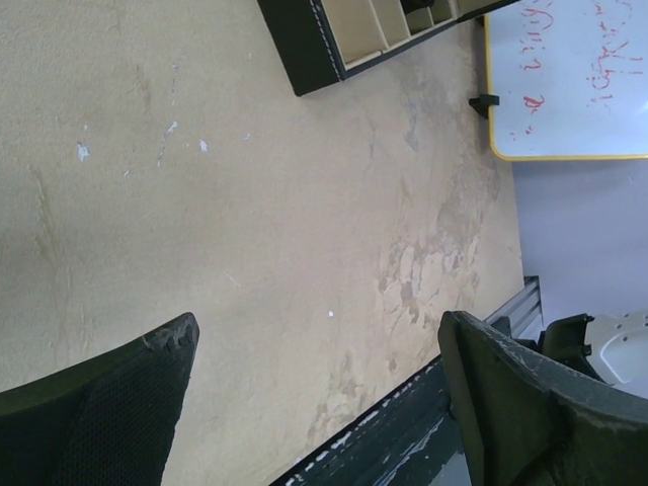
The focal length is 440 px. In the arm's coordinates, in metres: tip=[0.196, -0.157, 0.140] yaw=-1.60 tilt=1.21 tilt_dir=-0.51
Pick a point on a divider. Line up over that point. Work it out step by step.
Divider: at (392, 22)
Where the gripper would land: (137, 316)
Offset right in the picture ~ 0.172 m
Offset up in the picture ~ 0.246 m
Picture right, in the arm's axes = (cos(yaw), sin(yaw)) = (cos(-1.60), sin(-1.60)) = (-0.029, -1.000)
Picture up, in the arm's axes = (-sin(yaw), cos(yaw)) = (1.000, -0.029)
Move = offset right * picture right + offset up * picture up = 0.172 * (-0.029, -1.000) + 0.246 * (1.000, -0.029) = (0.241, -0.179) m
Goal = tip + move = (0.196, -0.157) + (0.241, -0.179) = (0.437, -0.336) m
Distance to move = sqrt(0.241**2 + (-0.179)**2) = 0.300 m
Already lined up (within 0.02 m)? 0.300 >= 0.02, so no
